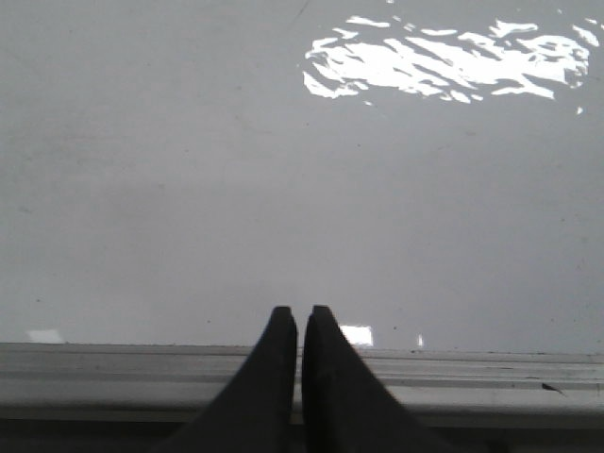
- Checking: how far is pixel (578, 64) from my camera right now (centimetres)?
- Approximately 19.0 cm
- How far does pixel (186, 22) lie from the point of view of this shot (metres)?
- Approximately 0.193 m
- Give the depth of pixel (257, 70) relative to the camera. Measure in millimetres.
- Approximately 190 mm
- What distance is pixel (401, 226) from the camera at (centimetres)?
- Approximately 18.0 cm
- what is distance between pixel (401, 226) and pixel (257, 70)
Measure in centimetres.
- Approximately 8.5 cm
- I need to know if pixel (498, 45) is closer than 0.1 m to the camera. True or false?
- False
